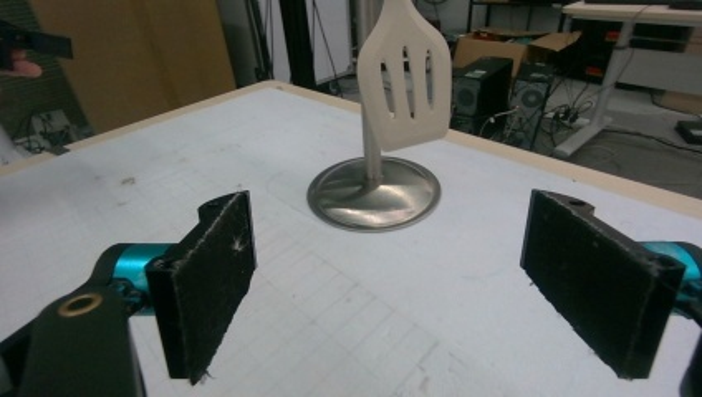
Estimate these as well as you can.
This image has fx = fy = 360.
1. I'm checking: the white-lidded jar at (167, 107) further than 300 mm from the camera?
no white-lidded jar in this image
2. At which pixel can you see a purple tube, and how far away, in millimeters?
not found
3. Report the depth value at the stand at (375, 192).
about 388 mm
